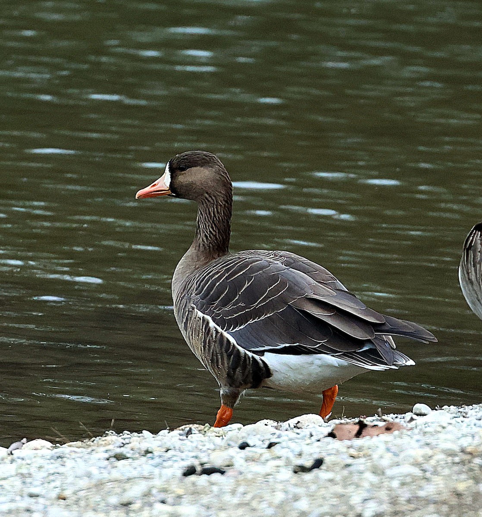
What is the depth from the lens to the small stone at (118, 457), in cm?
1100.0
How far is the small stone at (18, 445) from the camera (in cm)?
1239.8
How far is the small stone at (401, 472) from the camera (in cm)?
960.2
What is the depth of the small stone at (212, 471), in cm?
1009.4
